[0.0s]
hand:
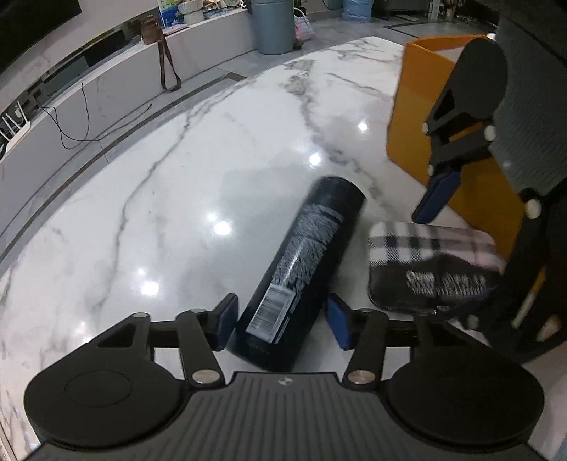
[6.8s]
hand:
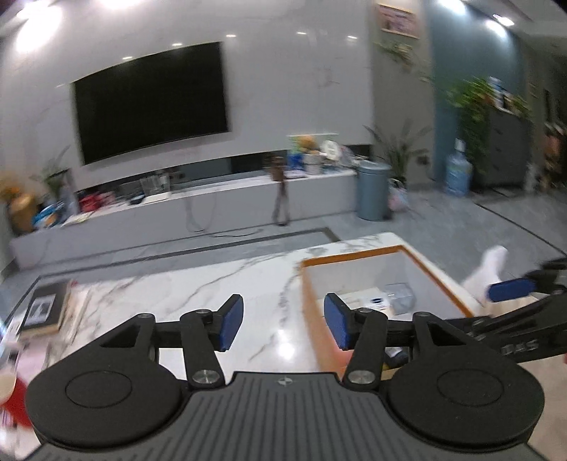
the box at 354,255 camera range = 48.7 cm.
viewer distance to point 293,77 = 175.0 cm.
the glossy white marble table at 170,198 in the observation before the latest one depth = 23.0 cm.
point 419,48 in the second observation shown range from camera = 177.7 cm.
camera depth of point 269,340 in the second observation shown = 45.6 cm.
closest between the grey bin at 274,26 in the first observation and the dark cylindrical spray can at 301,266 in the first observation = The dark cylindrical spray can.
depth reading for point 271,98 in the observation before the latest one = 30.2 cm.
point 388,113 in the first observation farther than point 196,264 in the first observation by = 7.9 cm.
